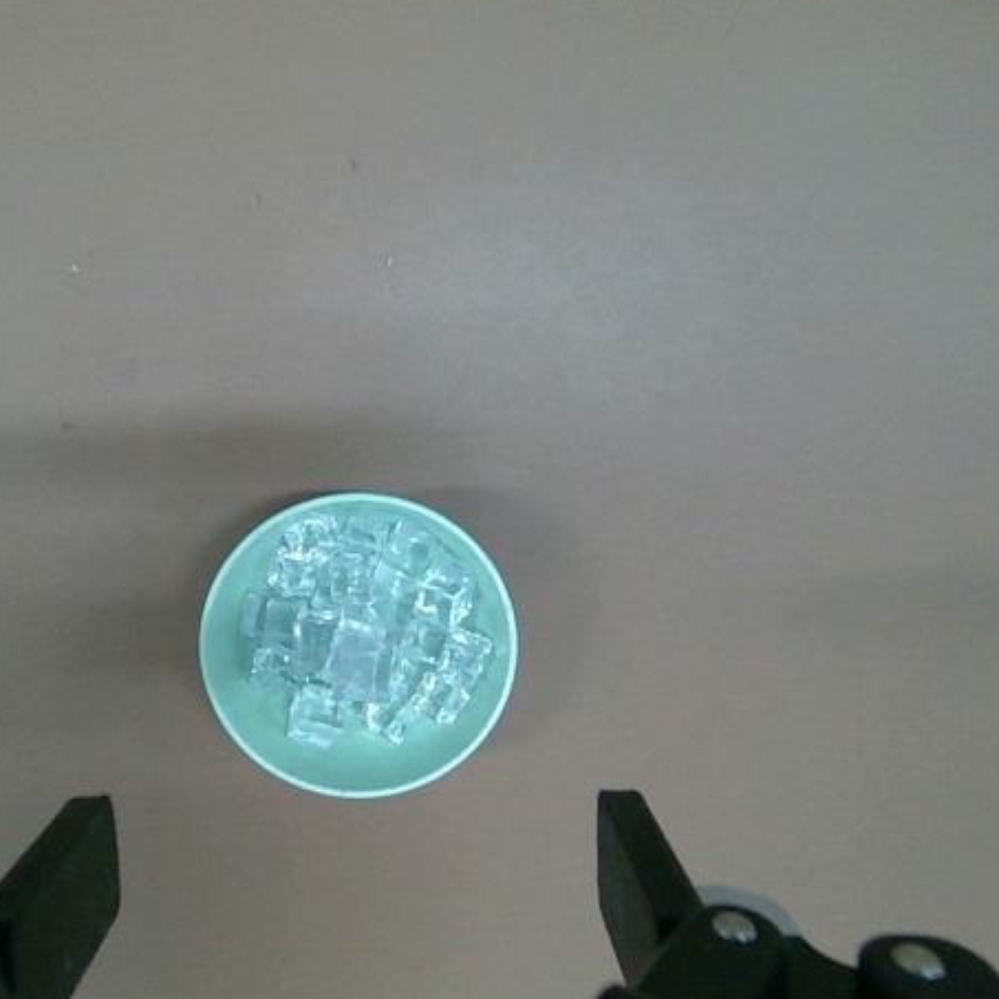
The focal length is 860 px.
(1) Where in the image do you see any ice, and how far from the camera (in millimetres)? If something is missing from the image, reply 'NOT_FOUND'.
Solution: column 360, row 649, 394 mm
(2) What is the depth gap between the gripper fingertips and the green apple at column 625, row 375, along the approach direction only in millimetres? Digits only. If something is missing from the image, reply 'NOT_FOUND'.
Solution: NOT_FOUND
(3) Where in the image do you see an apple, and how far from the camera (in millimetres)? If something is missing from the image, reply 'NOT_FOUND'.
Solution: NOT_FOUND
